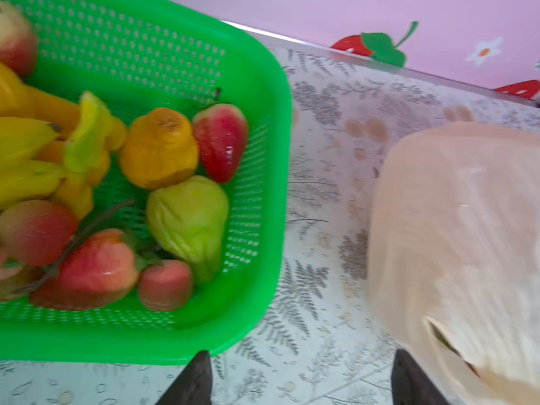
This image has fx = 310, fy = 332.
- Tell me how far into the scene pixel (173,340) sits, measured from the camera. Round it. Reply in plain English.
- The distance between the lens and pixel (173,340) is 0.20 m.
- Tell me how far into the scene pixel (189,240) sits, measured from the camera. Round it. Reply in plain English.
- The distance between the lens and pixel (189,240) is 0.27 m.
- Tell me how far into the scene pixel (267,164) sits, measured from the camera. Round it. Reply in plain English.
- The distance between the lens and pixel (267,164) is 0.27 m.
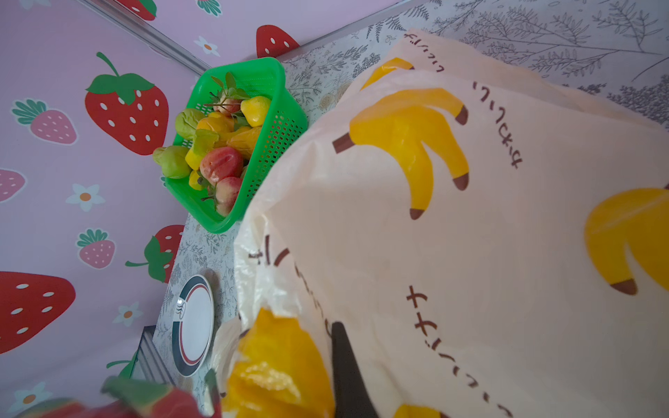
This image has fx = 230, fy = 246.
- Tell me how far into the scene pixel (173,171) sits, measured from the camera. Round it. Reply in plain English.
- The distance between the lens and pixel (173,171) is 0.51 m.
- Tell me how far into the scene pixel (235,67) sits, measured from the camera. Round it. Reply in plain English.
- The distance between the lens and pixel (235,67) is 0.43 m.
- Tell me how far into the scene pixel (123,298) sits, measured from the camera. Round it. Reply in plain English.
- The distance between the lens and pixel (123,298) is 0.63 m.
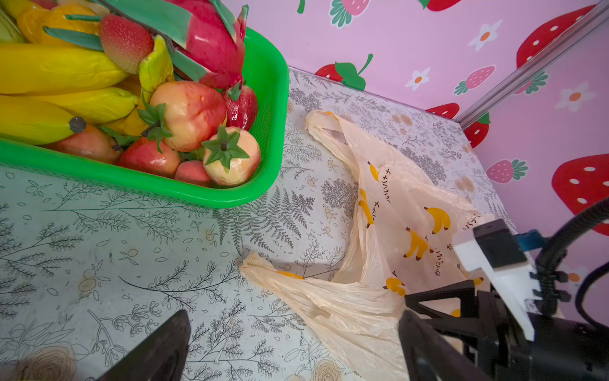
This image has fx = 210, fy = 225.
- Tell me how far into the scene pixel (502,27) sits, measured from the camera. Round it. Reply in plain English.
- The distance between the lens and pixel (502,27) is 0.49 m.
- Tell me how far into the scene pixel (499,368) sits, measured from the camera. Round it. Reply in plain English.
- The distance between the lens and pixel (499,368) is 0.18 m.
- Tell me how far into the scene pixel (62,99) sits, measured from the camera. Round it. Reply in plain English.
- The distance between the lens and pixel (62,99) is 0.19 m.
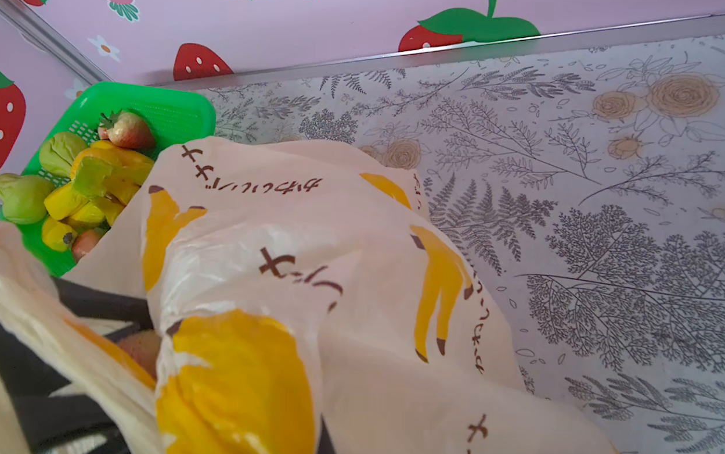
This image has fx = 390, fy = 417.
- Tell me how far into the scene pixel (603,21) sits, measured from the camera. Round it. Reply in plain English.
- The distance between the lens and pixel (603,21) is 0.40 m.
- Tell me how far into the scene pixel (615,389) sits, measured from the camera. Round it. Reply in plain English.
- The distance between the lens and pixel (615,389) is 0.29 m.
- Tell me how far into the scene pixel (592,69) sits, measured from the camera. Round it. Reply in plain English.
- The distance between the lens and pixel (592,69) is 0.38 m.
